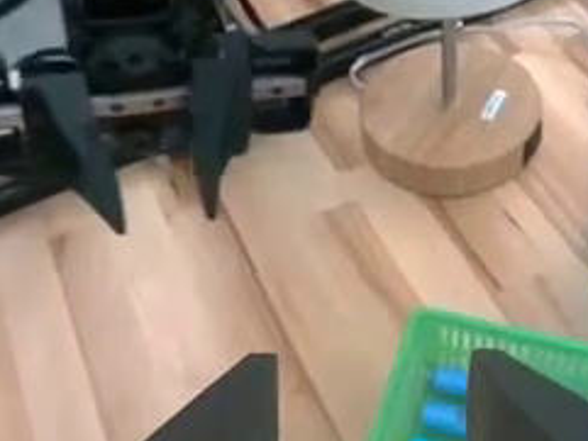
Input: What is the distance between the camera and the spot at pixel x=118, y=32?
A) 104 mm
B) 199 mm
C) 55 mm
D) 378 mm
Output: D
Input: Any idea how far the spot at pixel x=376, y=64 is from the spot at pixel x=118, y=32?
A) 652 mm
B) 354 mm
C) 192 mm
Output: B
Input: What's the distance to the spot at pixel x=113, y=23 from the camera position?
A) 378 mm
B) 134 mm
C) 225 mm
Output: A
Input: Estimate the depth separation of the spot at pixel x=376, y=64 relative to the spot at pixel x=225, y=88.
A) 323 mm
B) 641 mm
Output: A
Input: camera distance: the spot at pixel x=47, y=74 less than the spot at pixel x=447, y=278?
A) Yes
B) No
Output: A
